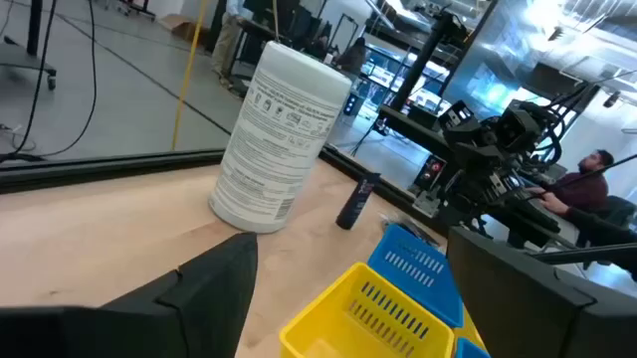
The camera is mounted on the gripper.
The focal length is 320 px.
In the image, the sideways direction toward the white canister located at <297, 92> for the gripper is left.
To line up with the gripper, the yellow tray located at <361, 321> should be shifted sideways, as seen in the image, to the left.
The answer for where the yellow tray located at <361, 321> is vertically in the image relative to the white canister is down.
